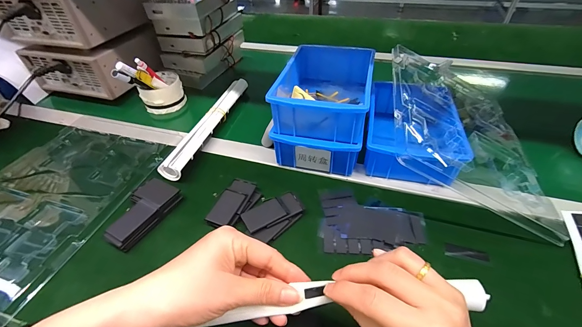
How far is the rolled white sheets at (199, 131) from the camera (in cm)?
52.0
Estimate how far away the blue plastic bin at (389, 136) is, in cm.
44.1
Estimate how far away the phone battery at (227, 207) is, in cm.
37.4
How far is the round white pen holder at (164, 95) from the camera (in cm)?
58.7
